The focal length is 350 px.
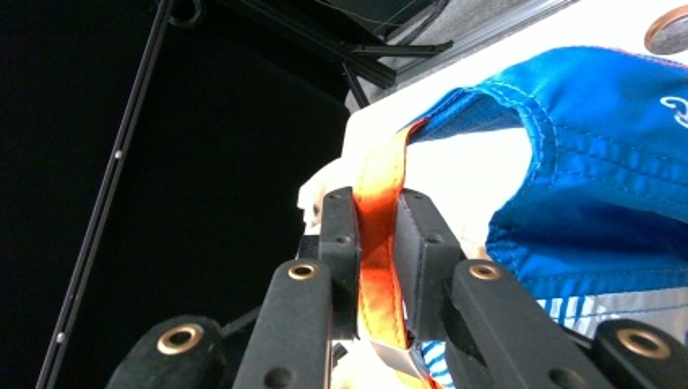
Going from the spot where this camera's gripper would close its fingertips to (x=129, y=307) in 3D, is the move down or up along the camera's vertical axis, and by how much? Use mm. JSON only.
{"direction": "down", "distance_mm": 335}

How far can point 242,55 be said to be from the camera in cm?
135.0

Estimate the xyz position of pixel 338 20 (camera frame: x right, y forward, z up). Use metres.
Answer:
(-0.022, 1.523, 0.754)

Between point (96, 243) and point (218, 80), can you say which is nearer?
point (96, 243)

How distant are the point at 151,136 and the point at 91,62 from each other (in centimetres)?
25.9

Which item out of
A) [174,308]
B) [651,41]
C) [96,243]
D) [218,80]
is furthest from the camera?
[218,80]

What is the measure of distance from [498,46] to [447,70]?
88 millimetres

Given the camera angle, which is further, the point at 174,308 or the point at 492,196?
the point at 174,308

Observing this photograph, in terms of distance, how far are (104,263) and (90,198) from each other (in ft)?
0.64

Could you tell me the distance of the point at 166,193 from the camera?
1144 mm

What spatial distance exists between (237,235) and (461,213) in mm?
987

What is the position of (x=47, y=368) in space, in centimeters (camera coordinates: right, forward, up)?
(-78.0, 92.6, -46.2)

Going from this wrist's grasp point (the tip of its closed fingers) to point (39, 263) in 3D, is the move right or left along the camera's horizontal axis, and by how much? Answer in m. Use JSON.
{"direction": "left", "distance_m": 0.818}

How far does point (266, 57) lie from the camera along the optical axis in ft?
4.65

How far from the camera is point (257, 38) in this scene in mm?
1395

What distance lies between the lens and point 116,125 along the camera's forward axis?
3.492ft

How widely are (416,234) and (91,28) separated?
1.31 meters

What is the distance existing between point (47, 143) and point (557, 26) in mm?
1198

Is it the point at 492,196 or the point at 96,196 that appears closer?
the point at 492,196

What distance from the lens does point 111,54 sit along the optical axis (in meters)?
1.06

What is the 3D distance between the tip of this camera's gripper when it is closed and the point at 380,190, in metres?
0.009

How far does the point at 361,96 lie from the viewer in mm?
1696

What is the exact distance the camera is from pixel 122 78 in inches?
42.48

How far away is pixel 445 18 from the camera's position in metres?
1.57

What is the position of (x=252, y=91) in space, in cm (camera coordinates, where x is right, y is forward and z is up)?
(-35.3, 136.4, 39.8)

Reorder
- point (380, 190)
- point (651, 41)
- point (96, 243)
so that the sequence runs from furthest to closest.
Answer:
1. point (96, 243)
2. point (651, 41)
3. point (380, 190)

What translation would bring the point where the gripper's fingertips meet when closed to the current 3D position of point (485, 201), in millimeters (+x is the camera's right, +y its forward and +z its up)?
(170, 329, -3)
